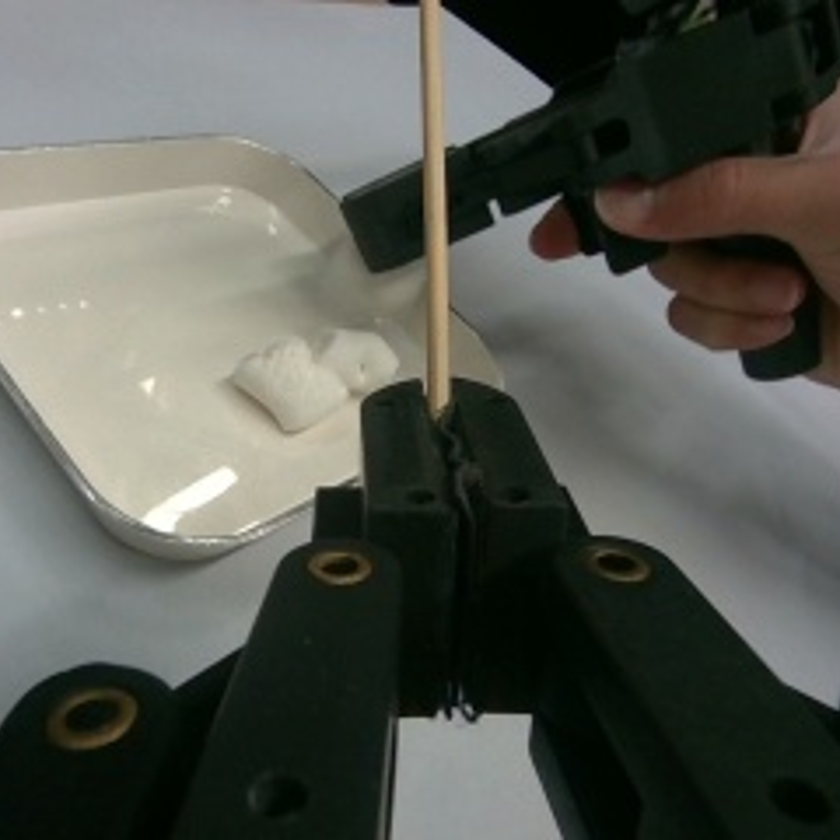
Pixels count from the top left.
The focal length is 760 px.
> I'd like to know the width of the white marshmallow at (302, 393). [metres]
0.018m
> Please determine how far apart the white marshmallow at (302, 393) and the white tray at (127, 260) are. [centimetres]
8.1cm
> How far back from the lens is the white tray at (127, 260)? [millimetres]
249mm
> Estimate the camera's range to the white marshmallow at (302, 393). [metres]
0.218m
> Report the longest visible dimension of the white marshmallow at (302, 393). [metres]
0.027m
